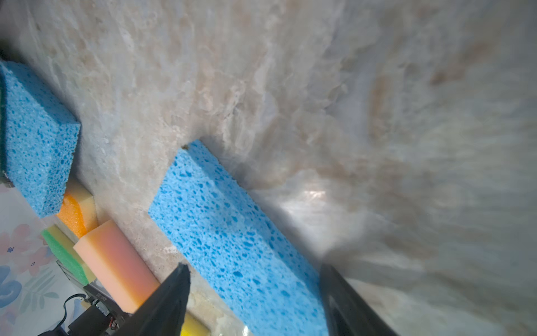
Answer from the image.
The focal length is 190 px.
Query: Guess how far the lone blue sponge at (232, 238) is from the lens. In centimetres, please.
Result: 9.9 centimetres
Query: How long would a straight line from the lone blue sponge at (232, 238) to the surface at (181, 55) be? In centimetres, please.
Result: 8.8 centimetres
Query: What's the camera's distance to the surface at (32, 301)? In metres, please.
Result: 0.551 metres
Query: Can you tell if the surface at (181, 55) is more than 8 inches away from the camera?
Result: No
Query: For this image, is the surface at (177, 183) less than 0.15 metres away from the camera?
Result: Yes
